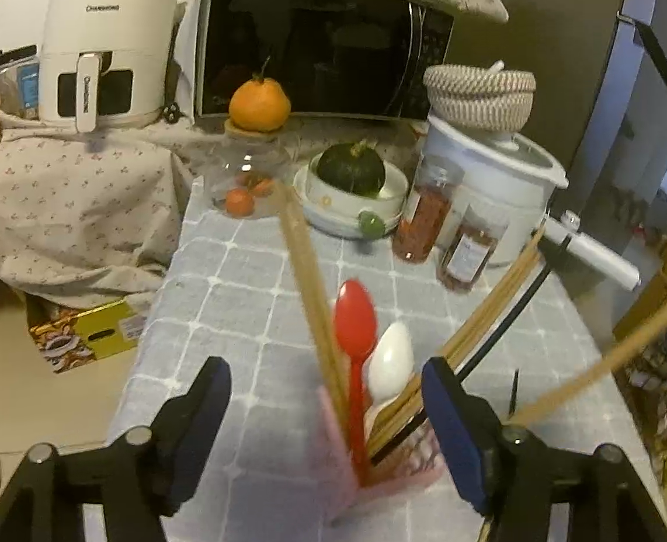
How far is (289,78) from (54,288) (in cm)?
53.9

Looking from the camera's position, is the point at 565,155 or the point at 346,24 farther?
the point at 565,155

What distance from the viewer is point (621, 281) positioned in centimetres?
43.5

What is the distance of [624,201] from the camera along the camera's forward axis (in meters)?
0.702

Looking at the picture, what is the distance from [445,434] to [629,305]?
64.83 inches

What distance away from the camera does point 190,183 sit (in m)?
0.538

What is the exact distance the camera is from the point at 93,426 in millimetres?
497

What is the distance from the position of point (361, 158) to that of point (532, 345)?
34.8cm

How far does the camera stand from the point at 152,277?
58.5cm

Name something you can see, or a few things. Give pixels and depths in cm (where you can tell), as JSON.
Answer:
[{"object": "pink utensil holder", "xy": [388, 482]}, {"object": "grey checked tablecloth", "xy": [247, 280], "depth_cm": 40.8}, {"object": "white spoon", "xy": [391, 359], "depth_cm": 21.0}, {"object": "red spoon", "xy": [355, 315], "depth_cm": 18.1}]

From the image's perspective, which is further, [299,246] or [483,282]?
[483,282]

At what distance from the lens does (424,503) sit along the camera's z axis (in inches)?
9.71

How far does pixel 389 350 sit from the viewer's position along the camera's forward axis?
8.32 inches

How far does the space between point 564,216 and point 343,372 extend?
0.470m

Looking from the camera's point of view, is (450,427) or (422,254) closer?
(450,427)

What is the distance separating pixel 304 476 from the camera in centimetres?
25.2

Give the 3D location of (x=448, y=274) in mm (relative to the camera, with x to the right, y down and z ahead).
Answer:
(153, 5, 461)

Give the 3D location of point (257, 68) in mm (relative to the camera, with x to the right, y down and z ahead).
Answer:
(-111, -302, 465)
